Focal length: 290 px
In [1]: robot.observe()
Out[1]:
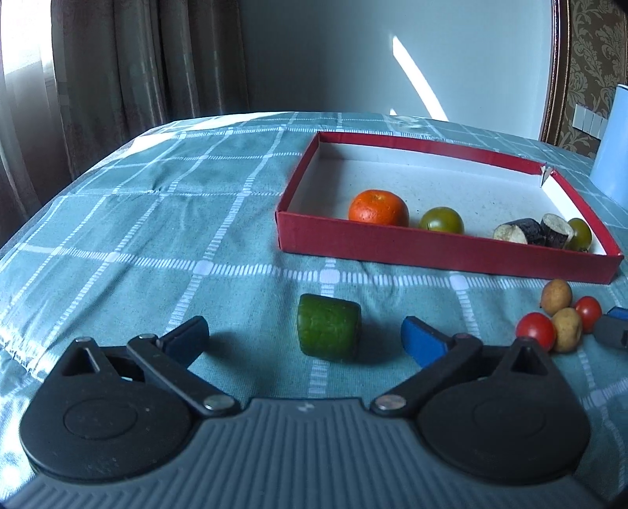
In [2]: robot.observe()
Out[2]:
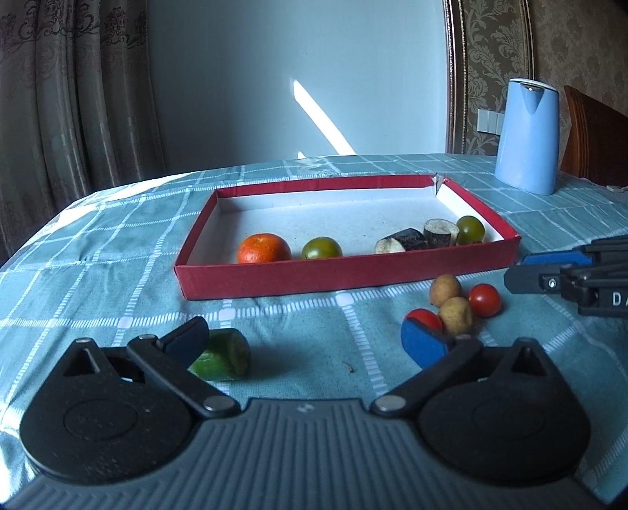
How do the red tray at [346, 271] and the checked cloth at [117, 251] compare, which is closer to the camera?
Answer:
The red tray
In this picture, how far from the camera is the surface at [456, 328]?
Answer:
Approx. 16.8 cm
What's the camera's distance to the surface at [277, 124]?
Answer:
Approx. 110.3 cm
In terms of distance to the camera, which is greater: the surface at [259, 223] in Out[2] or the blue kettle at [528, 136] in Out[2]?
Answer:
The blue kettle at [528, 136] in Out[2]
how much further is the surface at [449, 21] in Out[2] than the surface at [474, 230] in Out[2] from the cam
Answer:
Approx. 46.1 cm
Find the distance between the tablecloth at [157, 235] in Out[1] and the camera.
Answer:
Approx. 23.3 cm
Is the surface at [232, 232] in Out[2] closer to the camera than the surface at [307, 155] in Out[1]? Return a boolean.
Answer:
False
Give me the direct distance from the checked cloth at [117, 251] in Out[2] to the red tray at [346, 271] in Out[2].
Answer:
Approx. 26.8 cm
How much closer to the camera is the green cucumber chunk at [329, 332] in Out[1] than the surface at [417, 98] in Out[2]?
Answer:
84.3 cm
